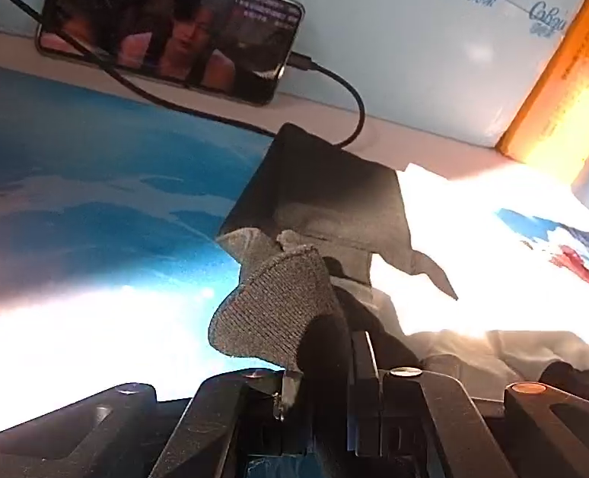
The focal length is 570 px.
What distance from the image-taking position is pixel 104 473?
71 millimetres

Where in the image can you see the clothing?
[517,346]

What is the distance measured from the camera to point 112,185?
232 millimetres

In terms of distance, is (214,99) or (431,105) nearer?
(214,99)

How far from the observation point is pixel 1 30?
30.3 cm

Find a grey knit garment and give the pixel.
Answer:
(274, 302)

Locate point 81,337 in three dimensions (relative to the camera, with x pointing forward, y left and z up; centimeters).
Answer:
(16.5, 6.6, -3.0)

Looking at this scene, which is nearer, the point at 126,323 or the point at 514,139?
the point at 126,323

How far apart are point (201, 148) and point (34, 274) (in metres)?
0.134

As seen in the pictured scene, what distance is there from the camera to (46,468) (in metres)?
0.068

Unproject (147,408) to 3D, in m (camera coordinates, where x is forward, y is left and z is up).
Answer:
(0.091, 0.025, -0.028)

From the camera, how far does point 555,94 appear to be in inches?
19.71

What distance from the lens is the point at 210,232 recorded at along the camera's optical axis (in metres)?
0.236

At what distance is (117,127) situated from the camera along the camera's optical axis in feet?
0.895

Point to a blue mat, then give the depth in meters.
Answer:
(29, 186), 0.208 meters

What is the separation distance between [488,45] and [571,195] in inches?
7.52

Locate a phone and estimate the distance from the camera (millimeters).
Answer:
[171, 27], 322 millimeters

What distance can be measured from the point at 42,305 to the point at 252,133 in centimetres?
19.1

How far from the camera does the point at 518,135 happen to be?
52.4 cm

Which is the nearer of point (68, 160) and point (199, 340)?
point (199, 340)

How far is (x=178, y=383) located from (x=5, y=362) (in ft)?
0.173
